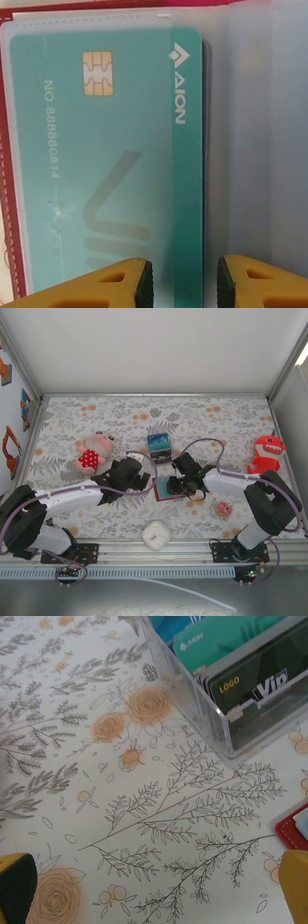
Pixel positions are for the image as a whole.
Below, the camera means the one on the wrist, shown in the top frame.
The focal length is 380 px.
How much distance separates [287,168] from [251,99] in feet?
0.058

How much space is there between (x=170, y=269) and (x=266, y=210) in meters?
0.031

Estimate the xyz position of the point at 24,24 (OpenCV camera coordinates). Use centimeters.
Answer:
(-3.5, -3.5, 10.3)

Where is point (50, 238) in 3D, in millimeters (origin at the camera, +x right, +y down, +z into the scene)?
(-31, 25, 116)

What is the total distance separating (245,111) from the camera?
85mm

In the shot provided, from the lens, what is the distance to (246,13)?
81 millimetres

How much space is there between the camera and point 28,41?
0.336 feet

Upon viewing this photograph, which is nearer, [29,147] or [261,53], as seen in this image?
[261,53]

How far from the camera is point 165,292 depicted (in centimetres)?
10.3

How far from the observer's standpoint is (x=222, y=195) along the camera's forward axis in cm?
9.2

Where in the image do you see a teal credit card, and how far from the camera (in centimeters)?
[106, 197], 10.3 centimeters

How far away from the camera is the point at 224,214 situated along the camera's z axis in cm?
9.3

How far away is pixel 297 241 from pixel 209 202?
2.3 centimetres

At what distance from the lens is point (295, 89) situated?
3.10 inches

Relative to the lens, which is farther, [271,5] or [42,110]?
[42,110]

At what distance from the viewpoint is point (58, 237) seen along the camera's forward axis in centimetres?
11.5

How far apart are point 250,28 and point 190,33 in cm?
1.3

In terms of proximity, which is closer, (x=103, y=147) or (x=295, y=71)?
(x=295, y=71)
